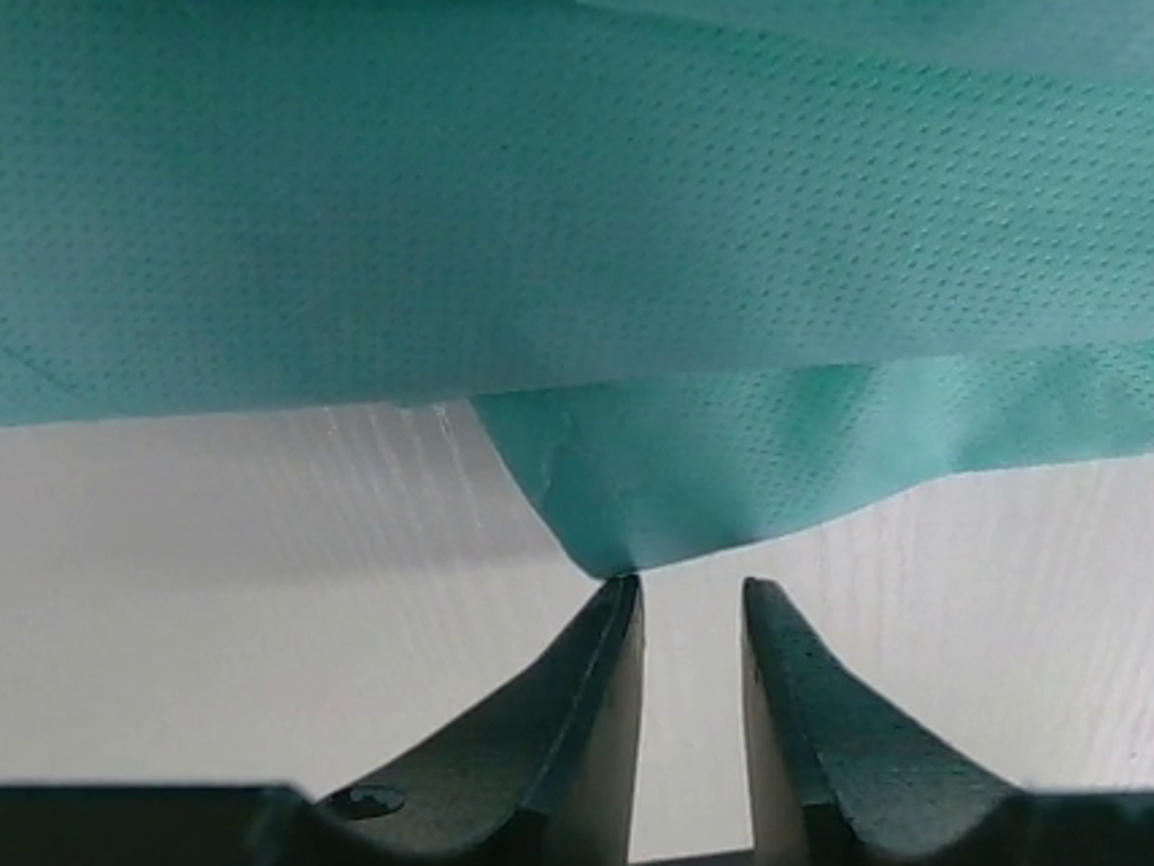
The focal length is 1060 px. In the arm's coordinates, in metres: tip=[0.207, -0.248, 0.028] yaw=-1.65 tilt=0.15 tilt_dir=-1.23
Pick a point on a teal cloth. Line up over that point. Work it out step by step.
Teal cloth: pixel (810, 163)
Where the gripper would land: (674, 513)
Gap right in the picture ≈ 0.012 m
Gap up in the picture ≈ 0.068 m
Picture right, in the arm's axes = (cos(yaw), sin(yaw)) = (cos(-1.65), sin(-1.65)) = (-0.079, -0.997)
Picture up, in the arm's axes = (-sin(yaw), cos(yaw)) = (0.997, -0.079)
Move = gap right × picture right + gap up × picture up = 0.012 × (-0.079, -0.997) + 0.068 × (0.997, -0.079) = (0.067, -0.017) m
New position = tip + move = (0.207, -0.248) + (0.067, -0.017) = (0.274, -0.265) m
Distance to move = √(0.067² + (-0.017)²) = 0.069 m
Already lined up (within 0.02 m)? 0.069 ≥ 0.02, so no
